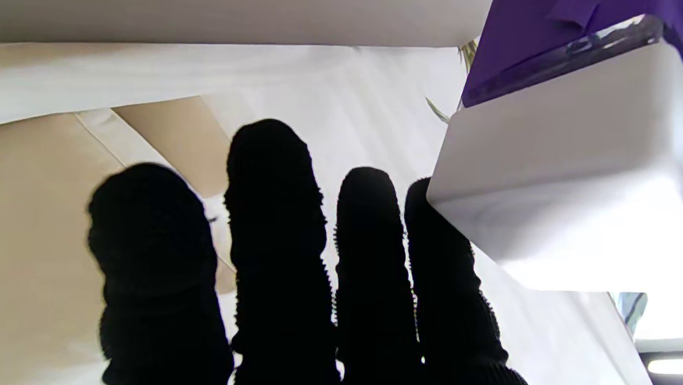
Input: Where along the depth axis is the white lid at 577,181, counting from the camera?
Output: 7.7 cm.
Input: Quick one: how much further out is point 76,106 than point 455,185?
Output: 29.5 cm.
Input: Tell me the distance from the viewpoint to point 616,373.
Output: 81.3 cm.
